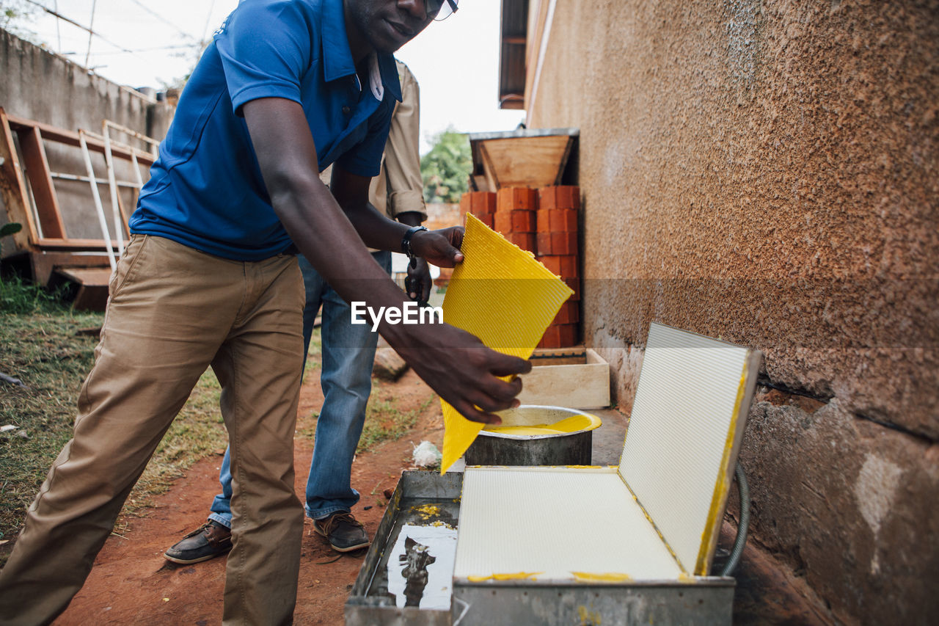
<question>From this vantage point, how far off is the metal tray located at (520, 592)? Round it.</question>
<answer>80 cm</answer>
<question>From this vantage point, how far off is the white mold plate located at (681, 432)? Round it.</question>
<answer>97 cm</answer>
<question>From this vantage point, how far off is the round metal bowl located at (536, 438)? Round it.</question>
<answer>133 cm</answer>
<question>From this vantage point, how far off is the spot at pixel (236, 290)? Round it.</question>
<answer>117 cm</answer>
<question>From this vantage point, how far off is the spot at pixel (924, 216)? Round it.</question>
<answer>82 cm</answer>
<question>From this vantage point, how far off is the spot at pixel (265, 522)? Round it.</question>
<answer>118 cm</answer>
